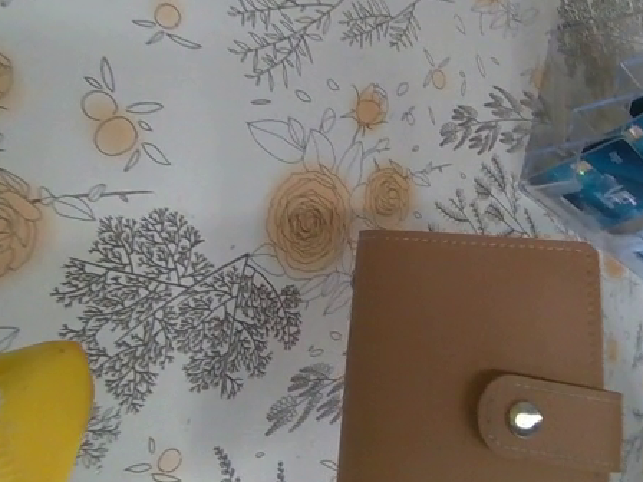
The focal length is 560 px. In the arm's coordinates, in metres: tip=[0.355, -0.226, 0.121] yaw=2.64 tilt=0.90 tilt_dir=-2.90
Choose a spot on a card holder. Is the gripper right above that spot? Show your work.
Card holder: pixel (445, 408)
Going straight down, the gripper lands at: (138, 301)
Error right in the image ≈ 0.062 m
Error up in the image ≈ -0.030 m
Image right, in the arm's axes = (cos(yaw), sin(yaw)) = (cos(2.64), sin(2.64)) = (-0.877, 0.481)
Image up, in the arm's axes = (-sin(yaw), cos(yaw)) = (-0.481, -0.877)
Move = error right × image right + error up × image up = 0.062 × (-0.877, 0.481) + (-0.030) × (-0.481, -0.877) = (-0.040, 0.056) m
New position = tip + move = (0.355, -0.226) + (-0.040, 0.056) = (0.315, -0.170) m
Distance to move = √((-0.040)² + 0.056²) = 0.069 m
Lined up (within 0.02 m)? 0.069 ≥ 0.02, so no
